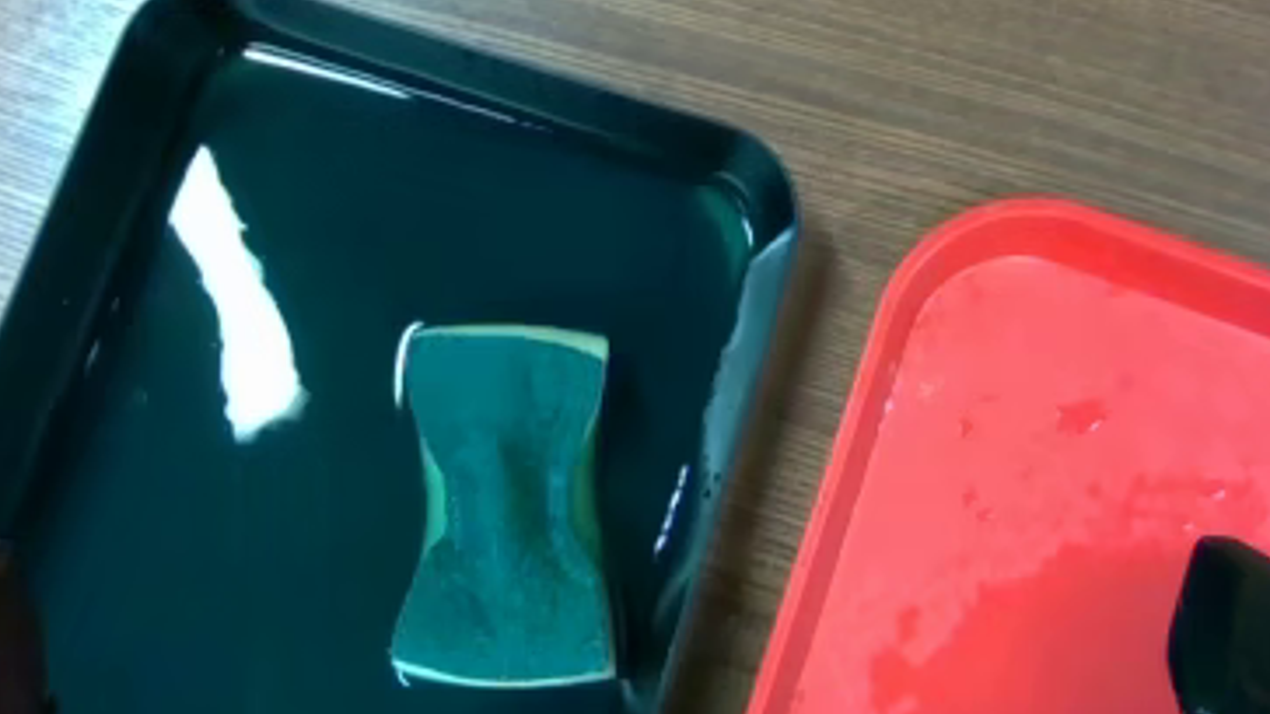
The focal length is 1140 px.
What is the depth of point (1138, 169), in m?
0.337
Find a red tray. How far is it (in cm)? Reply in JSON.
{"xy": [1124, 397], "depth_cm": 31.9}
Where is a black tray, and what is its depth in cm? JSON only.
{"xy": [463, 187], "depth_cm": 33.1}
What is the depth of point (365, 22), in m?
0.305
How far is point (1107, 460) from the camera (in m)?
0.316
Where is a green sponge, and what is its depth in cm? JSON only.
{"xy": [505, 617], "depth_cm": 27.8}
